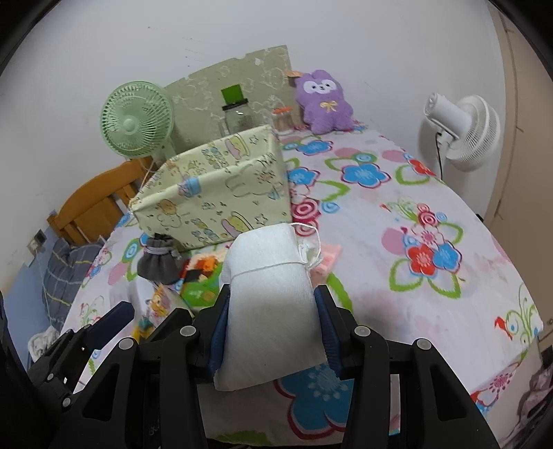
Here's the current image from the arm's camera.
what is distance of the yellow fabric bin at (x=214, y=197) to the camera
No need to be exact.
Its depth is about 23 cm.
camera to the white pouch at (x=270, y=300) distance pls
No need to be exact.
10 cm or so.
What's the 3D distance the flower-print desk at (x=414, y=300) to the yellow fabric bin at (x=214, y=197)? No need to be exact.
Estimated: 23 cm.
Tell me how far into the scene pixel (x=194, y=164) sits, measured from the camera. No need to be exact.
34 cm or so.
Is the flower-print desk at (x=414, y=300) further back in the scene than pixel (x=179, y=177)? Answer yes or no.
No.
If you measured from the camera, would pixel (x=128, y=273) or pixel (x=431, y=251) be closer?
Pixel (x=431, y=251) is the nearer one.
